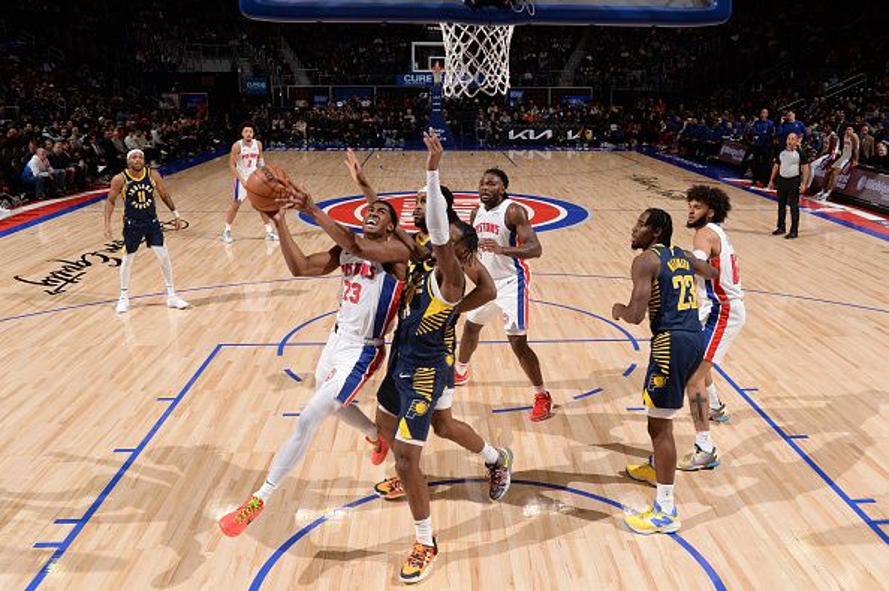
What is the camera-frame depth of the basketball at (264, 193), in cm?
425.0
